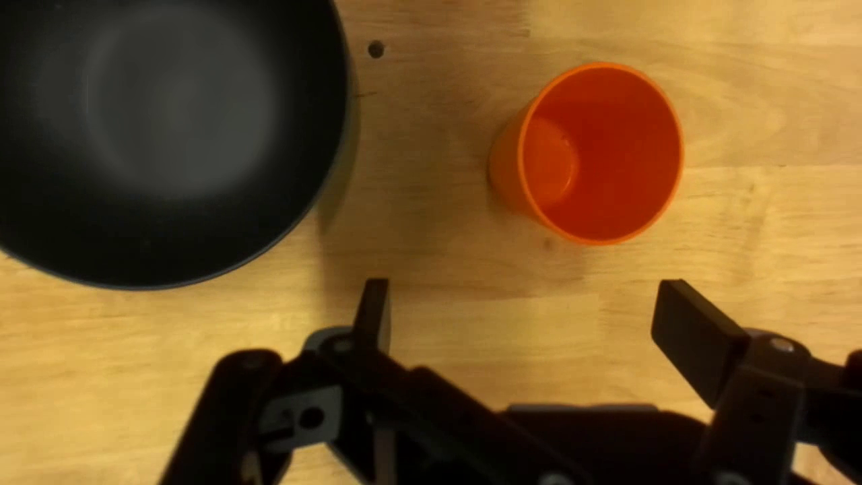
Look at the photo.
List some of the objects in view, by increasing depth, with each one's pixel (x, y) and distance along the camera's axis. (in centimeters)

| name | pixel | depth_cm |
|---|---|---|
| black bowl | [145, 143] | 26.4 |
| orange plastic cup | [596, 158] | 28.4 |

